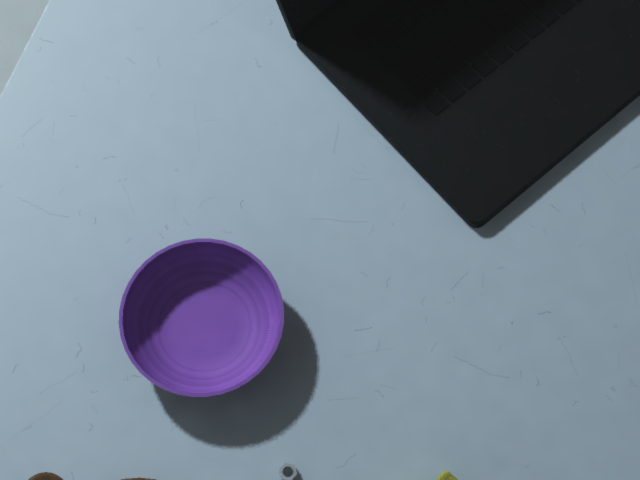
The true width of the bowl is 13.0 cm.
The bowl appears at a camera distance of 107.8 cm.
